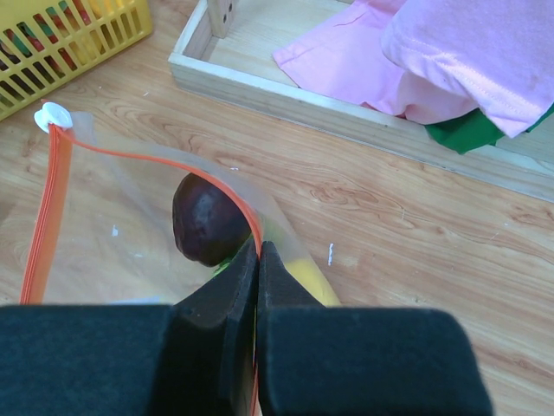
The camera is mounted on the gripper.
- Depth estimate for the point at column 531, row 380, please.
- I'd say 35.1 centimeters.
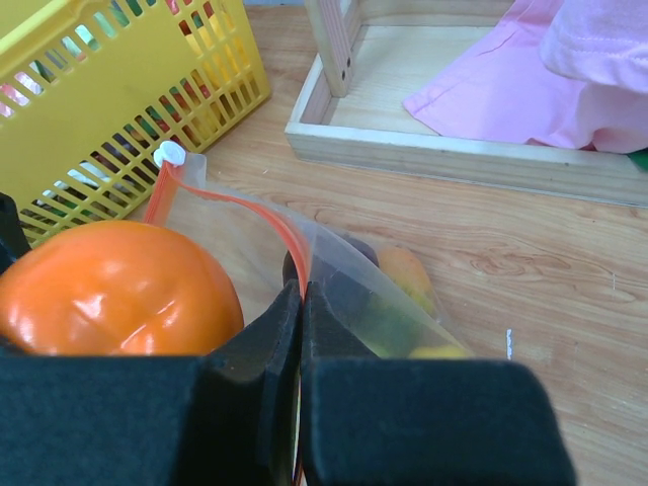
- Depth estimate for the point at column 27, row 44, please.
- I'd say 30.3 centimeters.
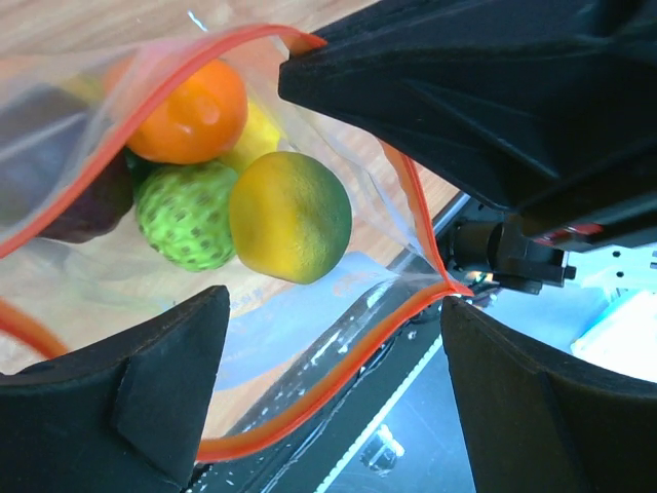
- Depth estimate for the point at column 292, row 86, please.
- I'd say 11.1 centimeters.
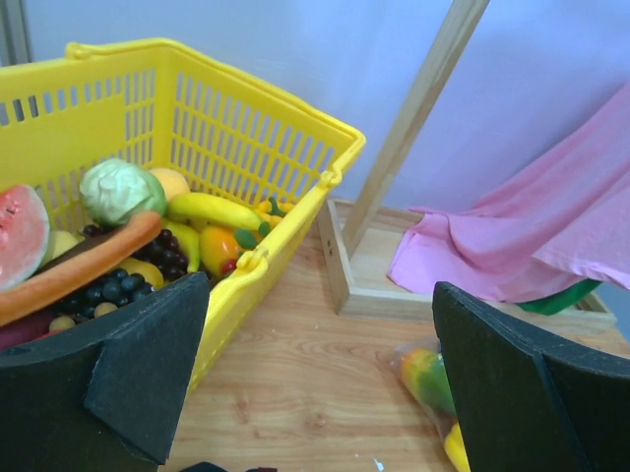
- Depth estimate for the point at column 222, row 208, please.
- I'd say 48.7 centimeters.
